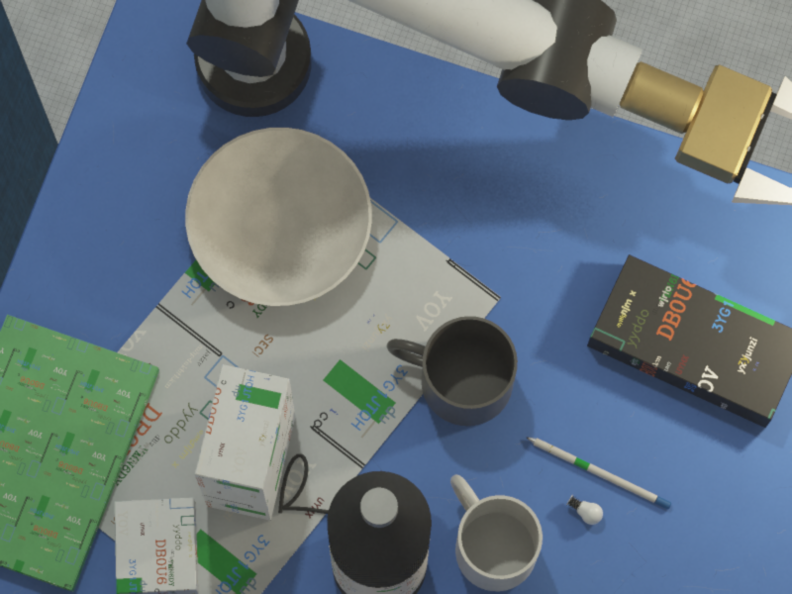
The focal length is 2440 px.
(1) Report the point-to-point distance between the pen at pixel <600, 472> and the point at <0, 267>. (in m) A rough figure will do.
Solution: 1.1 m
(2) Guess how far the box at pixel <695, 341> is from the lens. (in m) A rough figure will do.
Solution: 2.3 m
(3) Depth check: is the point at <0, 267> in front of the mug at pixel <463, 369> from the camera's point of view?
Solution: no
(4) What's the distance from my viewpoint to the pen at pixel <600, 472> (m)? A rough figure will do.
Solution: 2.3 m
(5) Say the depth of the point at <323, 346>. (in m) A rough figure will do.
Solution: 2.3 m
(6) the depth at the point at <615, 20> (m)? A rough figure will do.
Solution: 2.2 m
